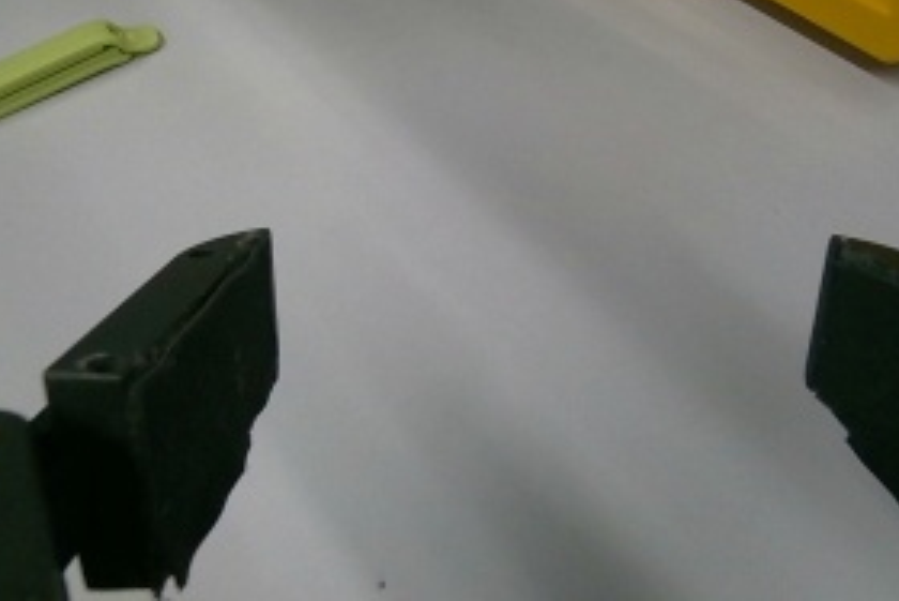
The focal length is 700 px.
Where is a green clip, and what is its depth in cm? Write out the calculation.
Location: (97, 46)
Edges: (42, 42), (62, 89)
Size in pixels = √((62 - 42)² + (89 - 42)²) = 51 px
Real size ≈ 1.6 cm
Distance = focal length · real size / size in pixels = 700 · 1.6 / 51 = 22.0 cm
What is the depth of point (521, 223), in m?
0.192
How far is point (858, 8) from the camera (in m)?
0.205
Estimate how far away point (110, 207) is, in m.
0.205
